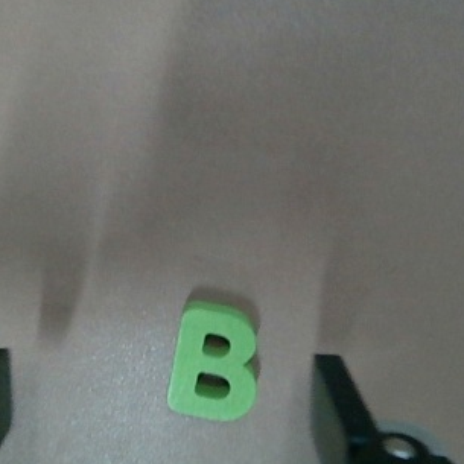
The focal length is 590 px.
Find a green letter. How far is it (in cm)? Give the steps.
Pixel: (212, 384)
Edges: (207, 417), (227, 306)
Span in the image = sqrt((227 - 207)^2 + (417 - 306)^2) = 113 px
True span ≈ 3.3 cm
Distance from the camera = focal length * true span / span in the image = 590 * 3.3 / 113 = 17.2 cm
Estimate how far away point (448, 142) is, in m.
0.168
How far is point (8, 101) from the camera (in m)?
0.177
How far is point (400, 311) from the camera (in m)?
0.172
